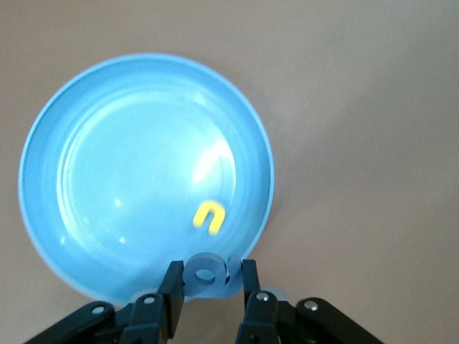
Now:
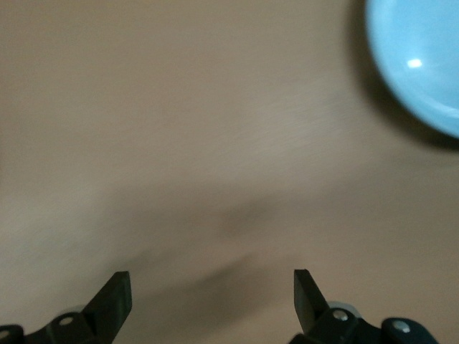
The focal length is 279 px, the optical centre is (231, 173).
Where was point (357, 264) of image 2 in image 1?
out of view
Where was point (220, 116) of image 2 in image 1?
out of view
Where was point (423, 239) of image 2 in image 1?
out of view
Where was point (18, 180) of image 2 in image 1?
out of view
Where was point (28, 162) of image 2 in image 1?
out of view
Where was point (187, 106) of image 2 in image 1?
out of view
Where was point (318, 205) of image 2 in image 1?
out of view
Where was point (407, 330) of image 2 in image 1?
on the gripper
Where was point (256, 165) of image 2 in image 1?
out of view
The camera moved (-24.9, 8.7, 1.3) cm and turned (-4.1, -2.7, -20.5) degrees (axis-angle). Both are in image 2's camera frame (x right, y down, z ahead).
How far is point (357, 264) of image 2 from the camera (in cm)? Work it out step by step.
Match in image 1: out of view, so can't triangulate
Depth ≈ 22.8 cm
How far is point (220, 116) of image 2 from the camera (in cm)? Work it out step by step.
Match in image 1: out of view, so can't triangulate
Depth ≈ 22.7 cm
